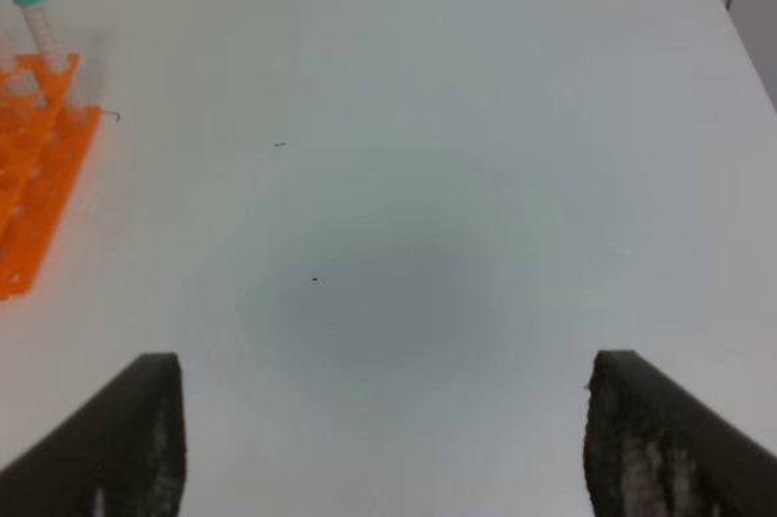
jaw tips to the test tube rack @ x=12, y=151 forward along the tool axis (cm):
33.3
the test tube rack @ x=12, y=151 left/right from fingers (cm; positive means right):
-18.7
